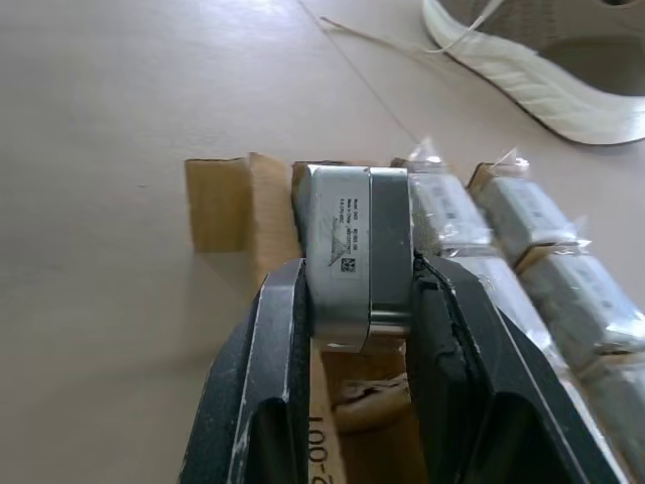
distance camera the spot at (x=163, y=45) It's about 0.285 m away.
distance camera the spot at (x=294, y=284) It's about 0.079 m away.
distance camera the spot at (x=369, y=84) It's about 0.297 m away.
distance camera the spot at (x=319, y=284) It's about 0.086 m away.
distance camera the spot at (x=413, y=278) It's about 0.086 m away.
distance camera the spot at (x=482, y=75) It's about 0.324 m away.
